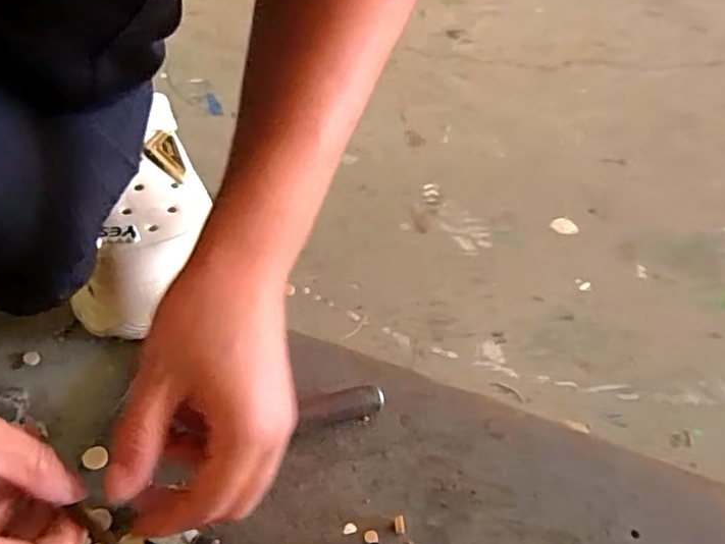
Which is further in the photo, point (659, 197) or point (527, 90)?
point (527, 90)

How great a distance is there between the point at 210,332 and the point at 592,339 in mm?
303

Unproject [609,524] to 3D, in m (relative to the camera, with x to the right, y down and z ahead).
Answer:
(0.134, 0.141, 0.341)

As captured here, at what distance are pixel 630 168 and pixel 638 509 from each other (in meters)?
0.332

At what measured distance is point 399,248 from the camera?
0.482 metres

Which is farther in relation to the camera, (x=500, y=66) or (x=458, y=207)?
(x=500, y=66)

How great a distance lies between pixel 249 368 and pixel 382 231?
26.3 centimetres

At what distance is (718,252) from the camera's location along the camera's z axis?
1.724 ft

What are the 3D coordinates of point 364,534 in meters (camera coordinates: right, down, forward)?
(0.001, 0.140, 0.309)

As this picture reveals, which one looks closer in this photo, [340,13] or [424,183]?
[340,13]

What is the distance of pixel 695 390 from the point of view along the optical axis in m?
0.428

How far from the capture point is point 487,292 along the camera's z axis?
463mm

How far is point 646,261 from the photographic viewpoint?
0.513m

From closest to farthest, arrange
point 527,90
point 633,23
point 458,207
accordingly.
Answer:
1. point 458,207
2. point 527,90
3. point 633,23

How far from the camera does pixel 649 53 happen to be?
28.93 inches

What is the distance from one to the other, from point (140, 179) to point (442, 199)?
9.81 inches

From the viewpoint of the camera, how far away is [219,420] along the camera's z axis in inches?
9.22

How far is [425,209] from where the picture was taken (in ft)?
1.694

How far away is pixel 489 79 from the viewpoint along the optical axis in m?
0.663

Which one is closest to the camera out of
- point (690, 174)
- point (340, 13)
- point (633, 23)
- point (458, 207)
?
point (340, 13)

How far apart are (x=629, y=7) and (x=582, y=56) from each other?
0.470 ft

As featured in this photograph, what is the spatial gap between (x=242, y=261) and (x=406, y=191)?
0.296 m

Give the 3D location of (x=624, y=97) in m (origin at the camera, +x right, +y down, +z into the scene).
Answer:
(0.247, -0.163, 0.669)
